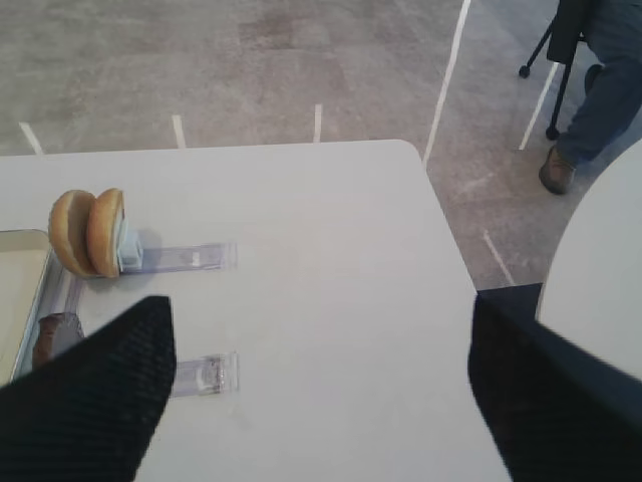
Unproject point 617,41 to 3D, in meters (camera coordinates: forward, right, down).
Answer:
(1.539, 0.915, -0.572)

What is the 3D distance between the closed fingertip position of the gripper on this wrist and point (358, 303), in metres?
0.43

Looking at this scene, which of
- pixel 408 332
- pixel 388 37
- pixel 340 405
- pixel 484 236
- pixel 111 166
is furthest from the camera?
pixel 388 37

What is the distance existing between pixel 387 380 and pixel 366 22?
8.354 ft

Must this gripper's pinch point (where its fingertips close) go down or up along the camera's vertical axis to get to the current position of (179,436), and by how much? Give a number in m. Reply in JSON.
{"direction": "down", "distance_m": 0.163}

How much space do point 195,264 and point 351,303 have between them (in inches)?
7.36

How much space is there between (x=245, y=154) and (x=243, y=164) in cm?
2.2

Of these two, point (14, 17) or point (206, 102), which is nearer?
point (206, 102)

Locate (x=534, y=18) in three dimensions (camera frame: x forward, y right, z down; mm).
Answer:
(2826, 1203, -1181)

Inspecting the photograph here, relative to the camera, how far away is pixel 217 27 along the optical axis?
2557 millimetres

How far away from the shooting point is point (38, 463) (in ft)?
0.22

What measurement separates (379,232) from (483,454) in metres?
0.27

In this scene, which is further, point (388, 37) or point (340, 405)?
point (388, 37)

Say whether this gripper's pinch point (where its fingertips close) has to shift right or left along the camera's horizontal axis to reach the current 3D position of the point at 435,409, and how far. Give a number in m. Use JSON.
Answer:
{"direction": "right", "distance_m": 0.107}

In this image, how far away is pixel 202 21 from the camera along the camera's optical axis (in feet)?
8.50

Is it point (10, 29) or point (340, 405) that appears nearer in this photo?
point (340, 405)

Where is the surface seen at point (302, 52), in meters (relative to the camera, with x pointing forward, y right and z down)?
(2.435, -0.107, -0.854)

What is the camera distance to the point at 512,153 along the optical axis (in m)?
1.98

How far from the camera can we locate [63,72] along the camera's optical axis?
2.18m

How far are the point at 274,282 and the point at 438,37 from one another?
241.2cm

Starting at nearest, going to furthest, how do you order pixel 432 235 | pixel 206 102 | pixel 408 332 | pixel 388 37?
pixel 408 332, pixel 432 235, pixel 206 102, pixel 388 37

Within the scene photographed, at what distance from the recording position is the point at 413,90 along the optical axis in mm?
2250

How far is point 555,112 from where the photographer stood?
202.0 centimetres

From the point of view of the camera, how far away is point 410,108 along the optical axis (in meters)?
2.15

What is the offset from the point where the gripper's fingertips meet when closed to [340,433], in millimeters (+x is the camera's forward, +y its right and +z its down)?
(326, 16, 164)

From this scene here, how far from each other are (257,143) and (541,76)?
1.45 meters

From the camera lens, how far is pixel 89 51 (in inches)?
91.38
